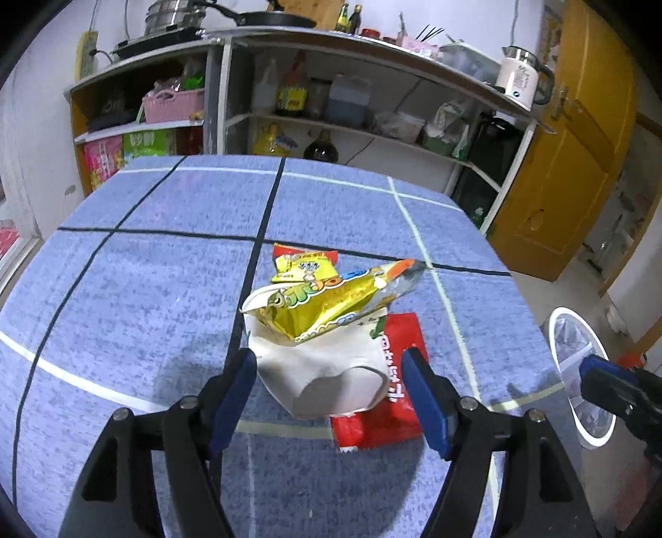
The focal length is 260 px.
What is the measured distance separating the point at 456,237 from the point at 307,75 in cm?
91.2

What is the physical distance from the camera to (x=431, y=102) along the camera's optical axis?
0.869 m

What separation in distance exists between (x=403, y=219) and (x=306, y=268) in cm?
18.1

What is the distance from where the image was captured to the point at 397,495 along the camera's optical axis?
0.098 meters

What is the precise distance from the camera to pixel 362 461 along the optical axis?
11.1cm

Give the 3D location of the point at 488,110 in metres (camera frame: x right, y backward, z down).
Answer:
(0.771, -0.827, -0.832)

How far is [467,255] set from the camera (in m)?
0.273

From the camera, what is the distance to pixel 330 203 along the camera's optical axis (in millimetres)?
288

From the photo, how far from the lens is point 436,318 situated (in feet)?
0.637

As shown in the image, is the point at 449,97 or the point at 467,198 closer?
the point at 449,97

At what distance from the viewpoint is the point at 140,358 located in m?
0.121

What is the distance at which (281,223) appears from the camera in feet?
0.797

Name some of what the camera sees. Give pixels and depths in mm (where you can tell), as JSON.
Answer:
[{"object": "flat red packet", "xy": [401, 363]}, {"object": "yellow door", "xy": [579, 145]}, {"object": "yellow snack wrapper", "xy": [331, 297], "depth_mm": 135}, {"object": "white bag", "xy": [327, 372], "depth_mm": 109}, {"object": "blue checked tablecloth", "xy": [144, 297], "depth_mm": 151}]

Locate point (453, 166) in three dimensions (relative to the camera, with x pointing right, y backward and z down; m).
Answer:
(0.642, -1.087, -0.601)

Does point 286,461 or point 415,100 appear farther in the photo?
point 415,100

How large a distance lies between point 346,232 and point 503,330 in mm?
187

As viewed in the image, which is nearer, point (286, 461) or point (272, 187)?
point (286, 461)

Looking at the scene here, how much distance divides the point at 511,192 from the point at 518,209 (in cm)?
9.8
